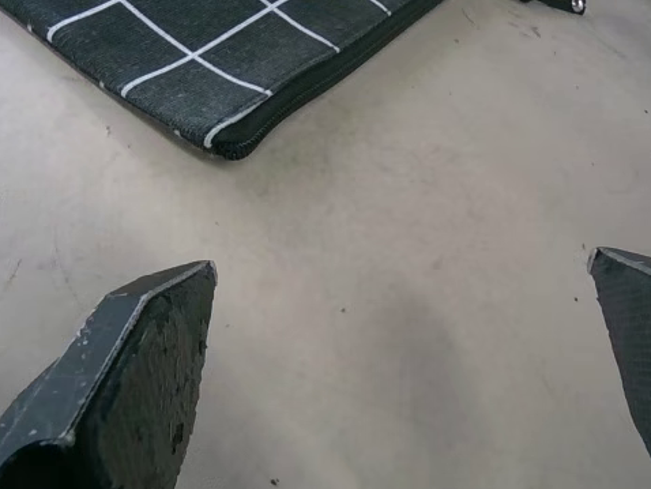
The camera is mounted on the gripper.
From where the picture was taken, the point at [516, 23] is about 9.5 inches away.
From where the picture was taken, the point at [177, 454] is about 3.2 inches away.
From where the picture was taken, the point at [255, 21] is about 7.3 inches away.
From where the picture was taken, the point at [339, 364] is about 5.4 inches away.
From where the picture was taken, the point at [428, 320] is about 5.8 inches away.
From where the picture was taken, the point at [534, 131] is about 8.0 inches away.
